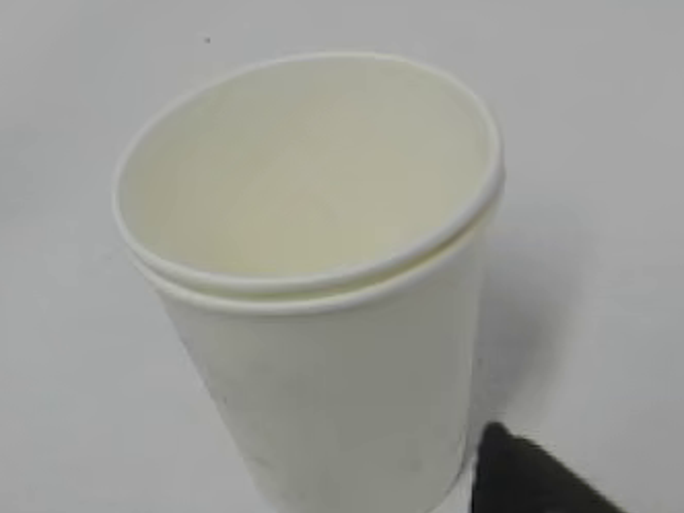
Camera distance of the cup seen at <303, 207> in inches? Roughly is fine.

9 inches

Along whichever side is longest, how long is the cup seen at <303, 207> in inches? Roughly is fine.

4 inches

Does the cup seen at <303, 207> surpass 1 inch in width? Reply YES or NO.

YES

